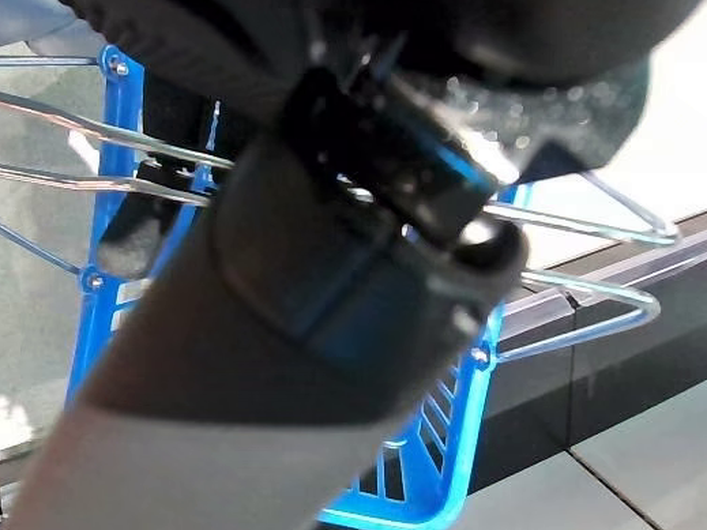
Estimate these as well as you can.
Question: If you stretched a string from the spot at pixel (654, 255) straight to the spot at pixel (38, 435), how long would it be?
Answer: 38.4 in

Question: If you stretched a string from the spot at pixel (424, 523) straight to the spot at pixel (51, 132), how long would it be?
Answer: 20.9 in

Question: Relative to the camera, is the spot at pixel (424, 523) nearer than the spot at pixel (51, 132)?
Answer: Yes

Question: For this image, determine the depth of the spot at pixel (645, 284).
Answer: 26.4 in

